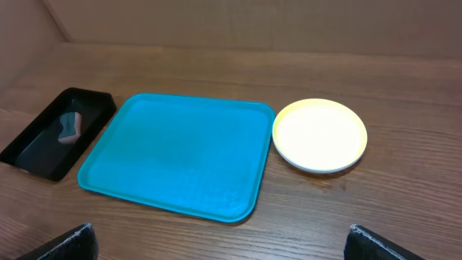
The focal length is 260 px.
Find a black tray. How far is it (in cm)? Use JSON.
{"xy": [41, 155], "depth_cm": 66.2}
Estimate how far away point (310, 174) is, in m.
0.508
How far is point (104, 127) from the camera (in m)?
0.690
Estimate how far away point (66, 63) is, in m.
0.938
